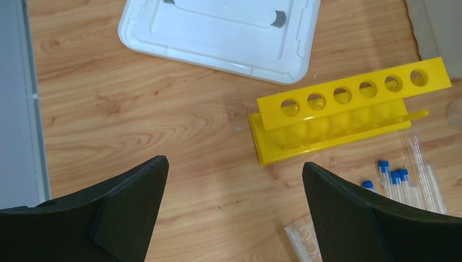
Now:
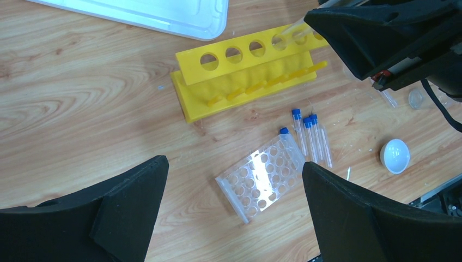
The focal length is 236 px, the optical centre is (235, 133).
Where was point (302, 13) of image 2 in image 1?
[393, 56]
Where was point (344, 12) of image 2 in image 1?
moved
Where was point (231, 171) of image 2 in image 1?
[303, 223]
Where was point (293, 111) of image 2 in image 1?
[379, 162]
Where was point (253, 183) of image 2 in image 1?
hidden
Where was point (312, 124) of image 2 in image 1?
[401, 180]
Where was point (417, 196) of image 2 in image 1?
out of view
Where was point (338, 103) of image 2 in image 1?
[441, 158]
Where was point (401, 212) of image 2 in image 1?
on the gripper
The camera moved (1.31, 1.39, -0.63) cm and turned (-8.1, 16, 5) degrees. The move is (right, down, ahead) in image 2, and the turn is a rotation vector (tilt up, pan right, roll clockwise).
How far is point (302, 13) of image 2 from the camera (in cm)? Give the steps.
In image 1: (393, 56)
Lens distortion: small
With the camera's turn undone = (393, 56) rotated by (8.1, -16, -5) degrees = (309, 20)
Shift in x = 309 - 302 = 7 px, too small to triangulate
Estimated depth ~ 41.3 cm
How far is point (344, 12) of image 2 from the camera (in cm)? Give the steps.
In image 1: it moved, so can't triangulate
Estimated depth ~ 19.0 cm
